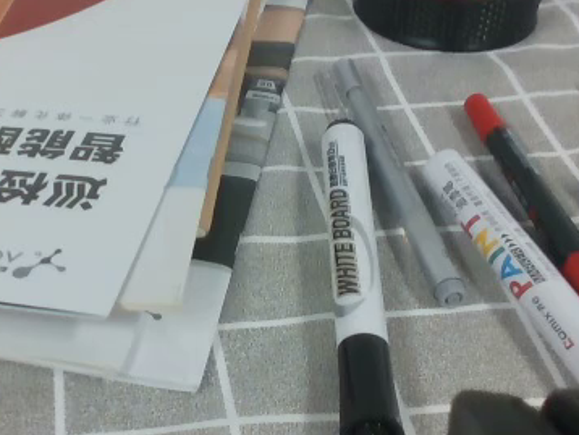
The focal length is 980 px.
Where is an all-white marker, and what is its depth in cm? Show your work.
Pixel: (545, 309)
Endpoints: (523, 318), (568, 281)
Apparent size = sqrt((568 - 523)^2 + (318 - 281)^2) = 58 px
Physical size ≈ 1.7 cm
Depth = focal length * physical size / apparent size = 980 * 1.7 / 58 = 28.7 cm
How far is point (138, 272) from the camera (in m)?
0.294
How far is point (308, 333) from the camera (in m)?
0.302
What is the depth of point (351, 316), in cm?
28.8
